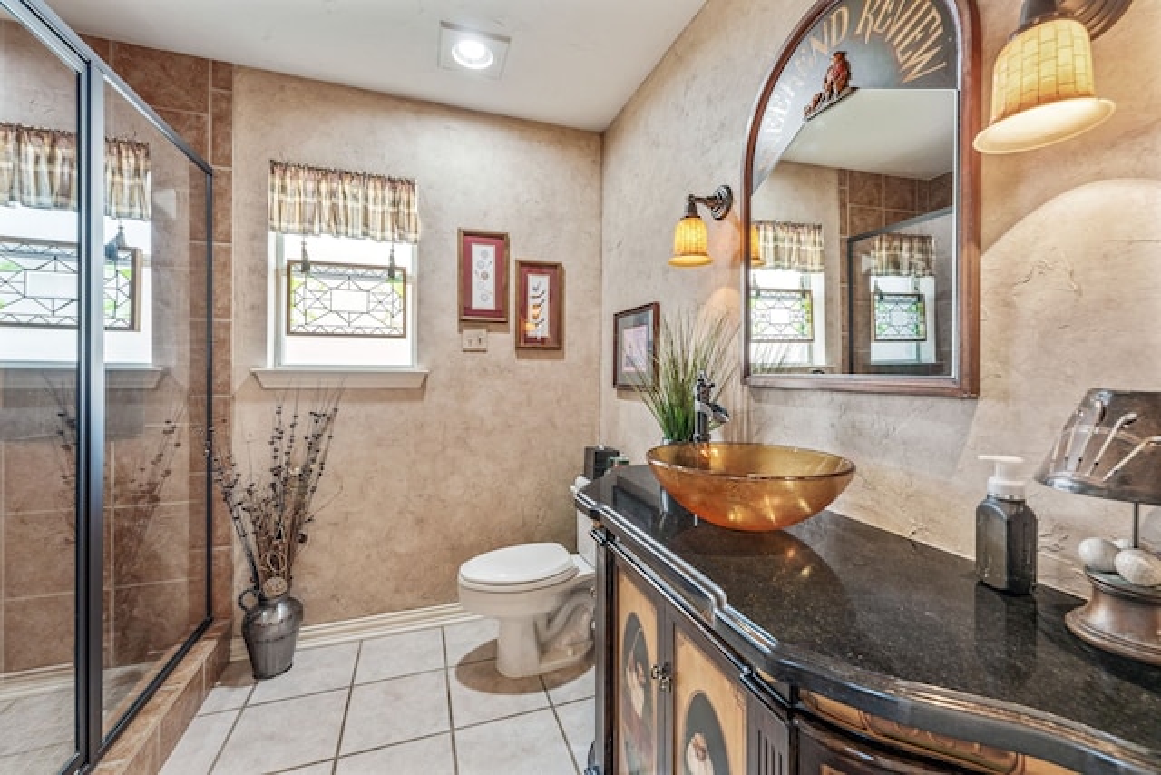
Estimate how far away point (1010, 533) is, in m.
0.696
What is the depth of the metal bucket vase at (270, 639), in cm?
192.7
